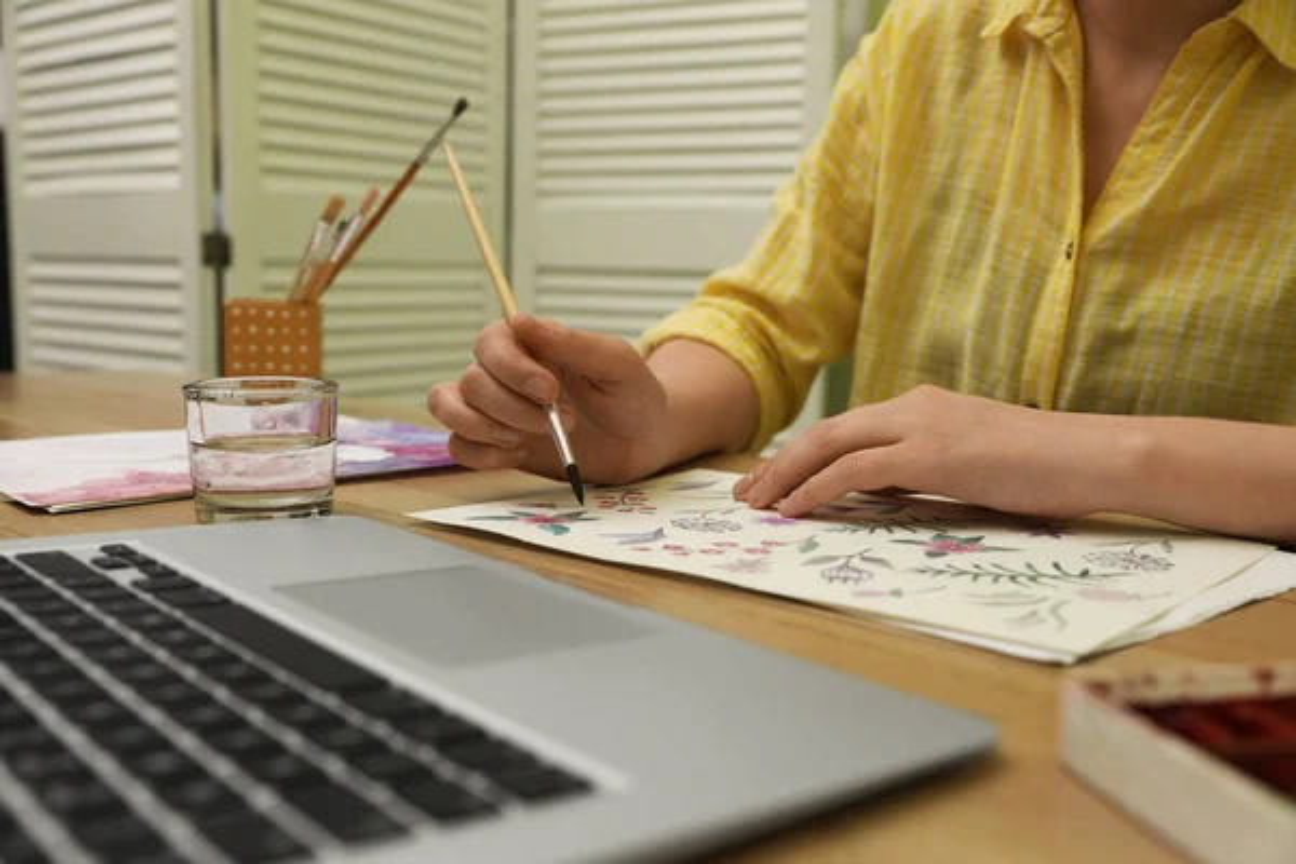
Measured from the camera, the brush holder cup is 132.6 centimeters away.
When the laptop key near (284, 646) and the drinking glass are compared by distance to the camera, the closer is the laptop key.
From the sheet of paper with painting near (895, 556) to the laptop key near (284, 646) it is 29.2 centimeters.
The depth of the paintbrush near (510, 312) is 95.9 centimeters.
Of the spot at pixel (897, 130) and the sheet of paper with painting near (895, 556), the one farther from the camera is the spot at pixel (897, 130).
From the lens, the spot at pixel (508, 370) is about 93.7 centimeters away.
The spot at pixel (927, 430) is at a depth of 90.6 centimeters.
